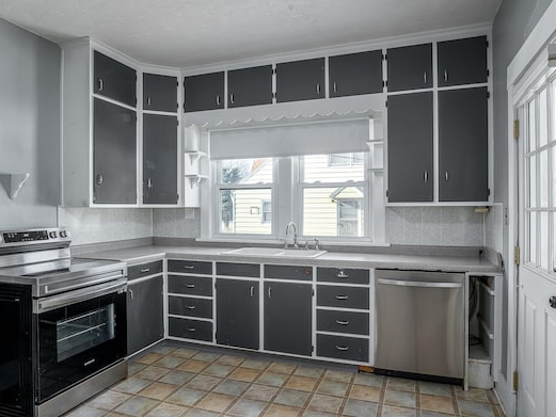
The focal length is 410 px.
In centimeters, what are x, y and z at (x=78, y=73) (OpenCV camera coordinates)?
(-169, -114, 340)

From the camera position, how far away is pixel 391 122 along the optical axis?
3.47 m

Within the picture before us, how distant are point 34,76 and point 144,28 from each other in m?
0.97

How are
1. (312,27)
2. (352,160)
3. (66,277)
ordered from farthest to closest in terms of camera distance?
(352,160) > (312,27) > (66,277)

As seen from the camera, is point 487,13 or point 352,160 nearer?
point 487,13

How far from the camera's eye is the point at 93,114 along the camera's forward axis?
3401 millimetres

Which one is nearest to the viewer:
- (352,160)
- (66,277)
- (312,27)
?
(66,277)

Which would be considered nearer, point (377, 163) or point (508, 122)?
point (508, 122)

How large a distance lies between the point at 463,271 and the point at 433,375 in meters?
0.82

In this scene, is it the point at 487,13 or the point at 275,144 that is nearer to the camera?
the point at 487,13

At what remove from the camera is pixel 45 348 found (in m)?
2.48

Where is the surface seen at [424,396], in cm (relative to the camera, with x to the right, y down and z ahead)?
(103, 132, 289)

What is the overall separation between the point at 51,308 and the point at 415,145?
2946 millimetres

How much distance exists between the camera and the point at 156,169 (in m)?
4.03

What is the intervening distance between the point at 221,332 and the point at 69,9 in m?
2.84

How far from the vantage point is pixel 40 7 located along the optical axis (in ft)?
9.30

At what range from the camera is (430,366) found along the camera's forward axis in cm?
306

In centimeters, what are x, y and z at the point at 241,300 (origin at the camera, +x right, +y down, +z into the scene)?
(-32, 81, 360)

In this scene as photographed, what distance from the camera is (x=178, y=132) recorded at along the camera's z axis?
4121mm

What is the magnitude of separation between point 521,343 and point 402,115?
1915mm

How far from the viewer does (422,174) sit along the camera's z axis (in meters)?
3.38

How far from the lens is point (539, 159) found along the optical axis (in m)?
2.21

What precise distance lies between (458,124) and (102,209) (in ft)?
10.8
